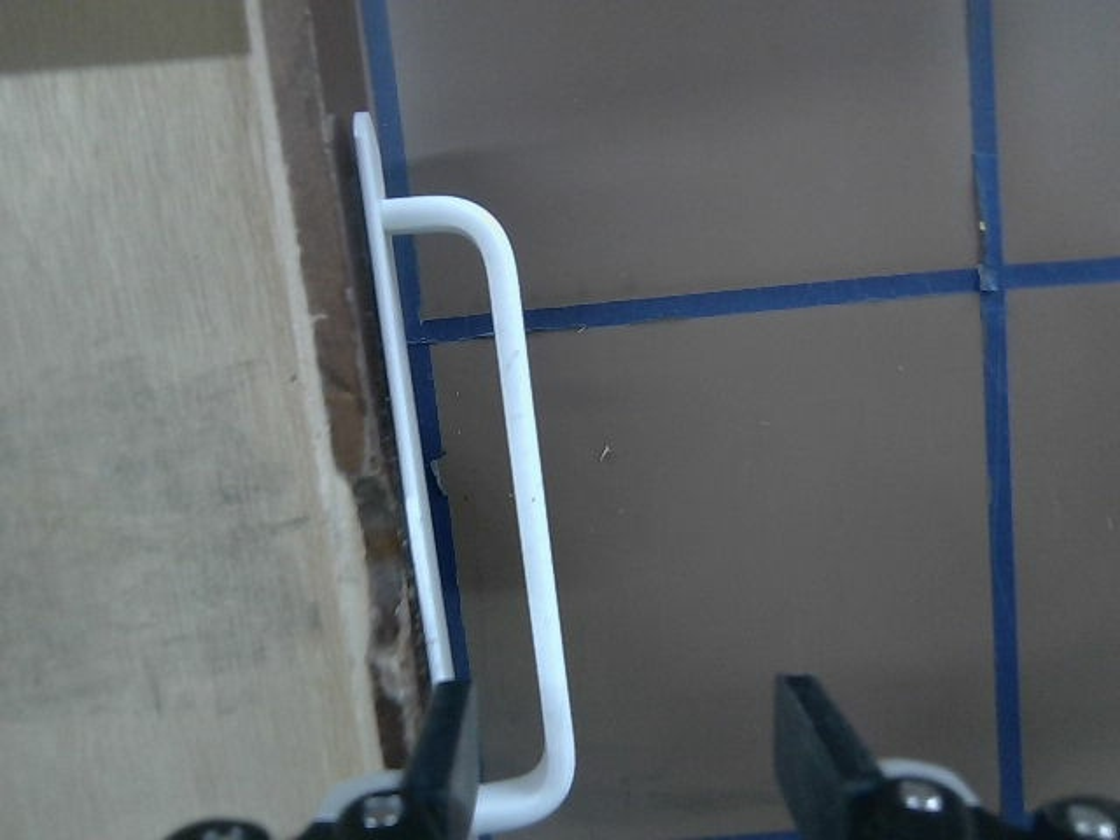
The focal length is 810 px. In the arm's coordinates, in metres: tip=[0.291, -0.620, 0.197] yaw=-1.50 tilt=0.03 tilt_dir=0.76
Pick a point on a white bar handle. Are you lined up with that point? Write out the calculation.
White bar handle: at (511, 804)
Spot straight below the gripper: (601, 525)
Offset right in the image ~ -0.028 m
Offset up in the image ~ -0.049 m
Image right, in the arm's axes = (cos(yaw), sin(yaw)) = (cos(-1.50), sin(-1.50)) = (0.071, -0.997)
Image up, in the arm's axes = (-sin(yaw), cos(yaw)) = (0.997, 0.071)
Move = offset right * image right + offset up * image up = -0.028 * (0.071, -0.997) + (-0.049) * (0.997, 0.071) = (-0.051, 0.024) m
New position = tip + move = (0.291, -0.620) + (-0.051, 0.024) = (0.240, -0.596) m
Distance to move = sqrt((-0.051)**2 + 0.024**2) = 0.056 m
Lined up (within 0.02 m)? 0.056 >= 0.02, so no
